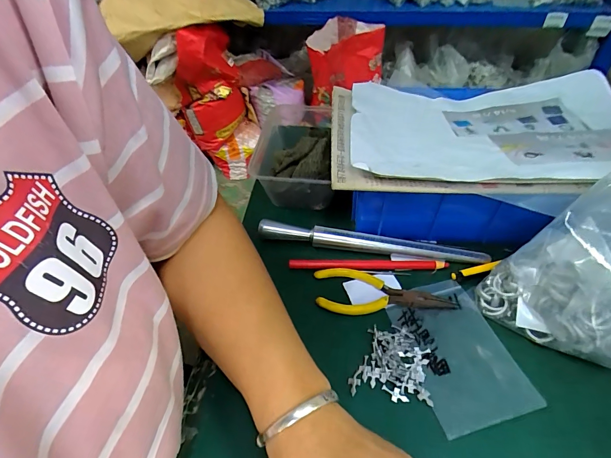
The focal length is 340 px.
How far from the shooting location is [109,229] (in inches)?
6.87

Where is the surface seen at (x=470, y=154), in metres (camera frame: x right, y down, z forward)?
(0.160, -0.072, 0.331)

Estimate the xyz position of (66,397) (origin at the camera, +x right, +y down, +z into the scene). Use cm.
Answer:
(-10.7, 7.6, 15.3)

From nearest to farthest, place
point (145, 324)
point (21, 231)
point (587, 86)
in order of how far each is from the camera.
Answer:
point (21, 231) < point (145, 324) < point (587, 86)

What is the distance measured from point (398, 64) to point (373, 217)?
166.5cm

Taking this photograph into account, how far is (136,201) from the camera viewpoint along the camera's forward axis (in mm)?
203

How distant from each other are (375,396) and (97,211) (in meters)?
0.236

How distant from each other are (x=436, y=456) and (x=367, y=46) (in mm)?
1612

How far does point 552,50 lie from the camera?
1387mm

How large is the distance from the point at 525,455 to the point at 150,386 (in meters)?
0.257

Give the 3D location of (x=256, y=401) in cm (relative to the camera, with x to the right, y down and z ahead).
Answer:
(-3.0, 10.6, 20.9)

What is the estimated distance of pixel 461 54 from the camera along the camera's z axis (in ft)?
5.364

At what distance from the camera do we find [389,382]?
27.4cm

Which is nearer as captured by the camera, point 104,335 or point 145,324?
point 104,335

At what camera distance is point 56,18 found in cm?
14.4

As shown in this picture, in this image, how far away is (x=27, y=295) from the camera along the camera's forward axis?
138 mm

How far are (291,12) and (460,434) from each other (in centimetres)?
264.6

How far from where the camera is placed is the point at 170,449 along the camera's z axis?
0.203 metres

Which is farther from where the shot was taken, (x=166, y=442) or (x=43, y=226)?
(x=166, y=442)

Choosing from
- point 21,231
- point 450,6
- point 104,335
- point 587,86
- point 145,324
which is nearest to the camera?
point 21,231

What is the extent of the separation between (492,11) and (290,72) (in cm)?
133.2

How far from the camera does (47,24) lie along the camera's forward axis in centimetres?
14.1

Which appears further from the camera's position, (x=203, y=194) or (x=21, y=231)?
(x=203, y=194)
